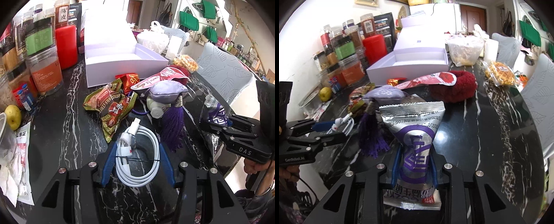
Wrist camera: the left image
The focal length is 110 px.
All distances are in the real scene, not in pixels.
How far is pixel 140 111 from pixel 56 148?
0.530 ft

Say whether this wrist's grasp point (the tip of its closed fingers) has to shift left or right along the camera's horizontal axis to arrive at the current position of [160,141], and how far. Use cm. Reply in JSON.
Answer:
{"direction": "right", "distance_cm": 3.8}

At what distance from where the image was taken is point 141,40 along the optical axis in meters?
0.365

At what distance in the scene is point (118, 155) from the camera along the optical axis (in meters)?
0.107

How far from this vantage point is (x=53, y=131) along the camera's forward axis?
139 millimetres

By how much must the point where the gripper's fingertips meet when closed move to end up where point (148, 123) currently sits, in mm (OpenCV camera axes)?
(20, -23, 52)

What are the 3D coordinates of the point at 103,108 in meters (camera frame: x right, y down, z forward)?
(-0.047, -0.011, 0.143)

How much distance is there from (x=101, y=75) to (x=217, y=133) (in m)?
0.254

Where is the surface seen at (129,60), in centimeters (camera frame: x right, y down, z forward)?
(-1.6, -12.8, 21.9)

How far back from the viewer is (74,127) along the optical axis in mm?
154

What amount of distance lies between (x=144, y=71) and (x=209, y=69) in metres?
0.588

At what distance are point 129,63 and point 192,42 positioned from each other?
8.011 ft

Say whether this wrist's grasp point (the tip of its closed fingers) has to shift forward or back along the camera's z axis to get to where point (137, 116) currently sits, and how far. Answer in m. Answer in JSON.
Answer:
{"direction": "forward", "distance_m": 0.060}

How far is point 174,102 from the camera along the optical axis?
0.471 feet

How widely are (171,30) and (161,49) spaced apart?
61.2cm

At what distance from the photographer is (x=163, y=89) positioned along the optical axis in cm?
14.3

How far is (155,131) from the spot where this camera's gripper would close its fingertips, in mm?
55

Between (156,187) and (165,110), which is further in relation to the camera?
(165,110)

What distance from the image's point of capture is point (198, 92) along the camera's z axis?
0.953 feet

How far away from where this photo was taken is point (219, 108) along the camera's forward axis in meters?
0.130

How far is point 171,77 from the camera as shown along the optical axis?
212 mm

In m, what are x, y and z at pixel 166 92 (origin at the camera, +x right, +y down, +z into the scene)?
(0.040, -0.034, 0.139)

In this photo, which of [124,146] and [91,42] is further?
[91,42]

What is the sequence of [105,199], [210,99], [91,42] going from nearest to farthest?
[105,199] < [210,99] < [91,42]

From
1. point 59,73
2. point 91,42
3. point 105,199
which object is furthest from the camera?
point 91,42

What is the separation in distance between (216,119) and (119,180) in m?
0.170
